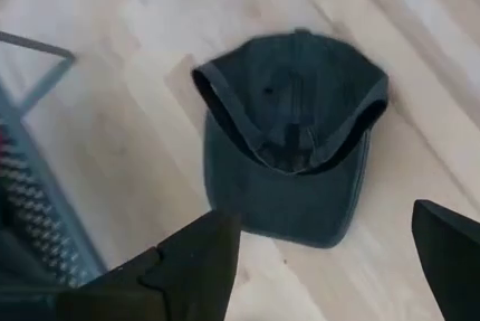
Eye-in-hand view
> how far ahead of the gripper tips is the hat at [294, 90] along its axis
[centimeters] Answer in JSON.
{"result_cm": 26.8}
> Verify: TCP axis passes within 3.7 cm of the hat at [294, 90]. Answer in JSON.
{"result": true}
